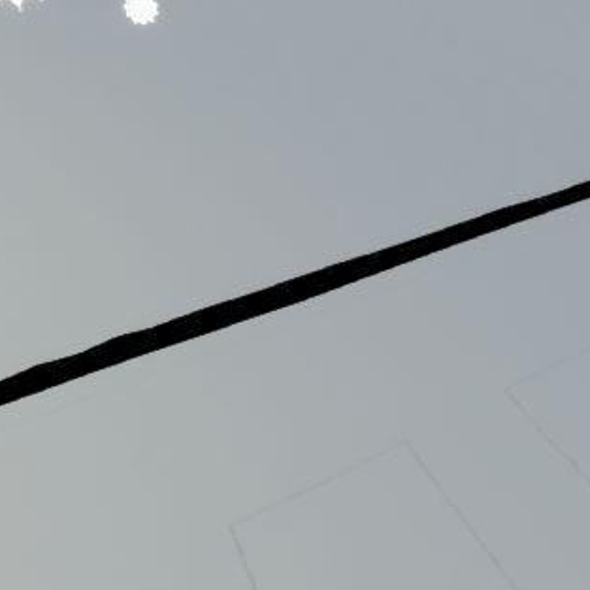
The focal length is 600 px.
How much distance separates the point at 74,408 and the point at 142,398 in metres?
0.15

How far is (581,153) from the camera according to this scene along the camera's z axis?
2.25 metres

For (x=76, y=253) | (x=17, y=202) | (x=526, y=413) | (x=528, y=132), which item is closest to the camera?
(x=526, y=413)

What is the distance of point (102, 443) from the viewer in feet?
4.60

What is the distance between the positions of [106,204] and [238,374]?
946mm

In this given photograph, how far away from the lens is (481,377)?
1464 mm

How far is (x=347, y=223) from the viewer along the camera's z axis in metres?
1.99

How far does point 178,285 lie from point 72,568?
80 centimetres

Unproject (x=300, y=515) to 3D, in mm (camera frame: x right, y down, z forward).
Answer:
(18, 444, 1253)

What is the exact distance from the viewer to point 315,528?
1226mm

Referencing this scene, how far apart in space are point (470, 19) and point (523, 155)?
1705 mm

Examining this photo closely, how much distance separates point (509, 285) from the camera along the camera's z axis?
1.71m

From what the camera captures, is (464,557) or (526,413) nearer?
(464,557)

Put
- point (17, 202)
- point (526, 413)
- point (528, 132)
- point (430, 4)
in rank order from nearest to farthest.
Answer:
1. point (526, 413)
2. point (17, 202)
3. point (528, 132)
4. point (430, 4)

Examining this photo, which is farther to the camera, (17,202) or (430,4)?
(430,4)

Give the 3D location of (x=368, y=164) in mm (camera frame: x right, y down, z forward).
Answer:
(287, -499, 2261)

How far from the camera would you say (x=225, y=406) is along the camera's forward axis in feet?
4.77

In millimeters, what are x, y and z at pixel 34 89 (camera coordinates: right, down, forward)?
(-1178, -953, 2900)

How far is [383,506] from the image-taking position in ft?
4.10

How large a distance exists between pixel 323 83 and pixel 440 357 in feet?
5.84

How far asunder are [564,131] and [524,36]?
47.3 inches

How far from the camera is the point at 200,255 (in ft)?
6.19

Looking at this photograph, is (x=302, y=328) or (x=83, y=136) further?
(x=83, y=136)
